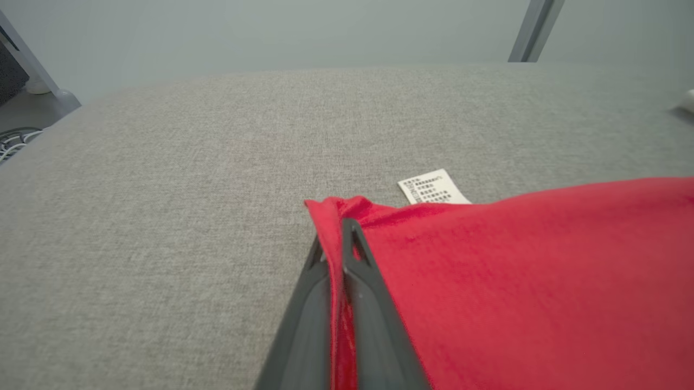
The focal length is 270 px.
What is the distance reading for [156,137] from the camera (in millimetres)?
188

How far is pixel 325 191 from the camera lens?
13.8cm

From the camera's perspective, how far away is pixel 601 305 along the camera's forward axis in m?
0.088

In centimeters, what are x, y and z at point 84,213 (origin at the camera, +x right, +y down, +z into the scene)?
(-14.4, 1.2, 14.1)

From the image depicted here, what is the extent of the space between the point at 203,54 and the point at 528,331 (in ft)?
1.961

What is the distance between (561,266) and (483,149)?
0.254 ft

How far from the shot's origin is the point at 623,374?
0.074 meters

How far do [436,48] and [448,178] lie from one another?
44.6 centimetres

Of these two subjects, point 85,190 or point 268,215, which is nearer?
point 268,215

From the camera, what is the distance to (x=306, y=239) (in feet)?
0.391

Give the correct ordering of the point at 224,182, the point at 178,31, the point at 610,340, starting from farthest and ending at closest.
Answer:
the point at 178,31
the point at 224,182
the point at 610,340

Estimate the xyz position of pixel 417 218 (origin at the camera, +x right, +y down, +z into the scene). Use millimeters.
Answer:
(30, 12, 116)

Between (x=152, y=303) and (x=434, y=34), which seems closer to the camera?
(x=152, y=303)

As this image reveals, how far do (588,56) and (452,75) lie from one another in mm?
504

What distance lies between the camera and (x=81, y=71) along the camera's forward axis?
504 millimetres

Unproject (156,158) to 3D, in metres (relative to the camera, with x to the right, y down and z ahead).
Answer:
(-0.122, -0.020, 0.169)

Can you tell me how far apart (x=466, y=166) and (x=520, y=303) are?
7.6 centimetres

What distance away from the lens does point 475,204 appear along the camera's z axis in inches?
4.64

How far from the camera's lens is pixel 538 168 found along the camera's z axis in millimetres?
142

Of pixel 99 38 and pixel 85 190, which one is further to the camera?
pixel 99 38

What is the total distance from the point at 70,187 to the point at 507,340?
0.239 m

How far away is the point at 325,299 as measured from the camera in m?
0.069

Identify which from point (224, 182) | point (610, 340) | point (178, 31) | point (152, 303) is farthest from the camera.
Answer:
point (178, 31)
